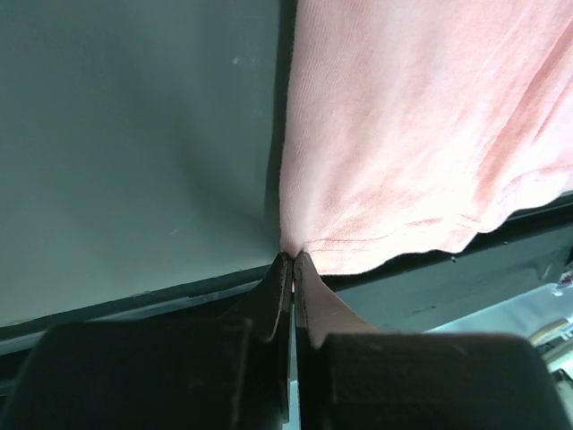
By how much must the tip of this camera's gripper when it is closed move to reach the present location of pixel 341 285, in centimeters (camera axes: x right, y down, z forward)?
(2.8, 2.1, 5.2)

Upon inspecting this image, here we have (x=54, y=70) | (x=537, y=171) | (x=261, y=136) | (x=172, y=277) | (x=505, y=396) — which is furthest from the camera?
(x=537, y=171)

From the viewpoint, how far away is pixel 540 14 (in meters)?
0.111

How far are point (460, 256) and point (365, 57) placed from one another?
0.602ft

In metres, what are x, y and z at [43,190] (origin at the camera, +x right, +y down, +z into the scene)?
(-0.065, -0.007, 0.091)

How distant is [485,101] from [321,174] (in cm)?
7.1

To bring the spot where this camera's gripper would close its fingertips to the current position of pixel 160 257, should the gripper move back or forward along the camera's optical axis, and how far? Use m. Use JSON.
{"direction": "back", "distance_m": 0.022}

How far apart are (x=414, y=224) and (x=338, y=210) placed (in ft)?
0.167

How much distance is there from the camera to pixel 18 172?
0.085 meters

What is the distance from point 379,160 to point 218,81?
6.8 cm

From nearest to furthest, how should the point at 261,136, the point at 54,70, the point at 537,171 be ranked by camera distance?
the point at 54,70 < the point at 261,136 < the point at 537,171

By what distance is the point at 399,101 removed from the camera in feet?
0.382

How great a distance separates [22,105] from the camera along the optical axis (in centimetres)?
7.5

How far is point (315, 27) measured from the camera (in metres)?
0.085

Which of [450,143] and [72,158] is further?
[450,143]

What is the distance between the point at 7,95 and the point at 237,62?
50 millimetres

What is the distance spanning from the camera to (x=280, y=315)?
82mm

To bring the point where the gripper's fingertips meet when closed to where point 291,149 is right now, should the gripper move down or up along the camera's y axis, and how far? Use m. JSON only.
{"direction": "up", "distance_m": 0.040}

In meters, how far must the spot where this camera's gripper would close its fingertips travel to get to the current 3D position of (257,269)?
0.019

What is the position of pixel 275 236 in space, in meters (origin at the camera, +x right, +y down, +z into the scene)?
(-0.007, 0.009, 0.144)

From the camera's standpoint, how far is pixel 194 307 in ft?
0.538

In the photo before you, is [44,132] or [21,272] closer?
[44,132]

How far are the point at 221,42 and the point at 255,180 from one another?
0.046m

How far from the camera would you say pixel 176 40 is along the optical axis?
3.05 inches

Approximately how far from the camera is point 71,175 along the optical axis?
0.091m

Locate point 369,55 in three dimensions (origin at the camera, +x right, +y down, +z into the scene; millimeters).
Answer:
(22, -45, 98)

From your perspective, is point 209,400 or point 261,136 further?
point 261,136
